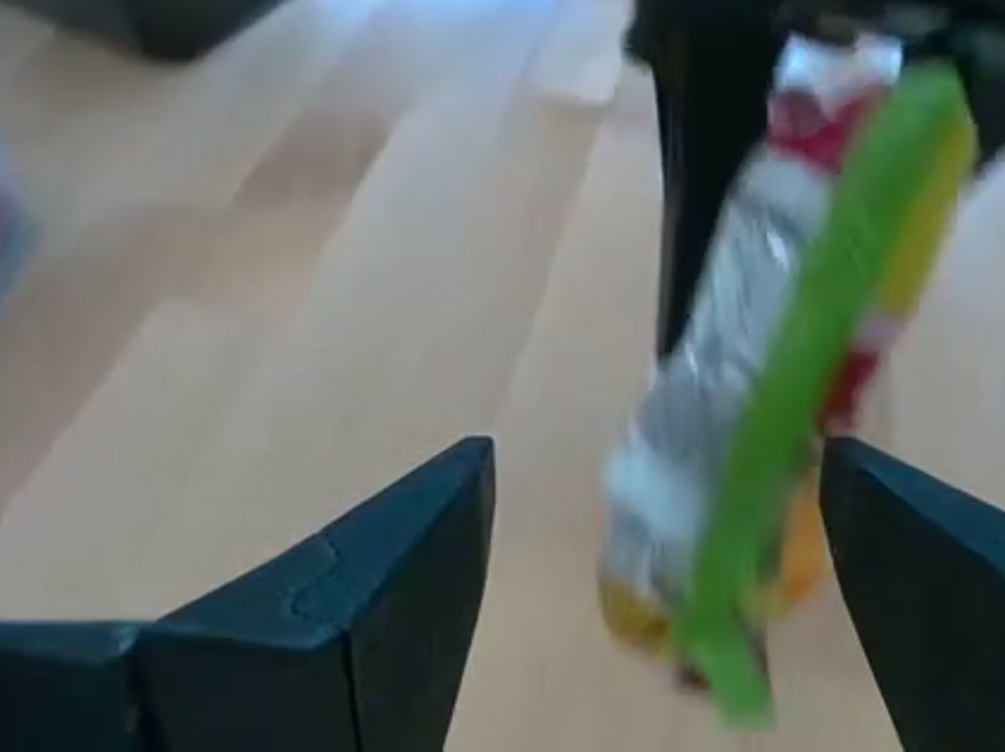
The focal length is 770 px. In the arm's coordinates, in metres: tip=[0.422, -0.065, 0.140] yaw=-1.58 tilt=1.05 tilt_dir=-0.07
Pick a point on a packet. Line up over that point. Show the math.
Packet: pixel (782, 393)
Going straight down, the gripper lands at: (565, 723)
Offset right in the picture ≈ 0.027 m
Offset up in the picture ≈ 0.024 m
Picture right, in the arm's axes = (cos(yaw), sin(yaw)) = (cos(-1.58), sin(-1.58)) = (-0.009, -1.000)
Picture up, in the arm's axes = (-sin(yaw), cos(yaw)) = (1.000, -0.009)
Move = offset right × picture right + offset up × picture up = 0.027 × (-0.009, -1.000) + 0.024 × (1.000, -0.009) = (0.024, -0.027) m
Goal = tip + move = (0.422, -0.065) + (0.024, -0.027) = (0.446, -0.092) m
Distance to move = √(0.024² + (-0.027)²) = 0.036 m
Already lined up (within 0.02 m)? 0.036 ≥ 0.02, so no
